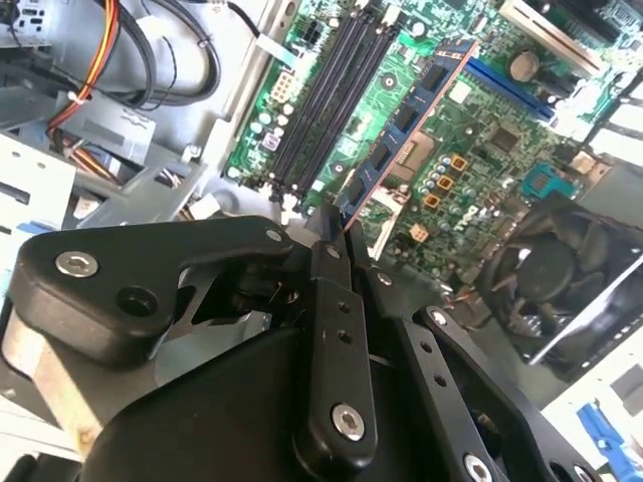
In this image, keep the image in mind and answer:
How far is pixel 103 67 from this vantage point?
0.24m

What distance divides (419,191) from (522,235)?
8.7 centimetres

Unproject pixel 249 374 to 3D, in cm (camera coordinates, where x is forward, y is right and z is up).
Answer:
(7.2, -1.3, -2.4)

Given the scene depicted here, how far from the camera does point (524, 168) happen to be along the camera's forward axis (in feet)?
1.08

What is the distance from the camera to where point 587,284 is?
0.744ft

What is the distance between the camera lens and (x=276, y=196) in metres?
0.31

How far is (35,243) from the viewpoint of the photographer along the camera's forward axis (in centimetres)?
6.8

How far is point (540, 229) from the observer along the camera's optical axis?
0.916 feet

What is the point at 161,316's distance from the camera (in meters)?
0.07

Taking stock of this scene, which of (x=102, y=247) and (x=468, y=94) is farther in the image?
(x=468, y=94)

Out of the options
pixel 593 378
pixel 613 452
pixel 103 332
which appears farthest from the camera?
pixel 613 452

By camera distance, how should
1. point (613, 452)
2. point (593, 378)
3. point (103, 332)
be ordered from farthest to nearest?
point (613, 452) → point (593, 378) → point (103, 332)

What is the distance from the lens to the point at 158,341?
6.8 cm

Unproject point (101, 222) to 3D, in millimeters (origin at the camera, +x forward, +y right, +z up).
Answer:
(202, -112, 9)

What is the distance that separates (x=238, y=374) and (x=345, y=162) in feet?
0.88

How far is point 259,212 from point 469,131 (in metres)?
0.19

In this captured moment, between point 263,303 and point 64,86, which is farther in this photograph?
point 64,86

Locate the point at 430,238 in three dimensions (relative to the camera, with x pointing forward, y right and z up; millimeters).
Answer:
(356, 98, 2)

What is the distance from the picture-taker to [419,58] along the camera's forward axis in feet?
0.94

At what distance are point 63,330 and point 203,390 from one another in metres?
0.03

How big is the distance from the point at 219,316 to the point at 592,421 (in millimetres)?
383

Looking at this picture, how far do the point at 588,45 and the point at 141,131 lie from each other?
0.32 m

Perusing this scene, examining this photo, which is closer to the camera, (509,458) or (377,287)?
(509,458)
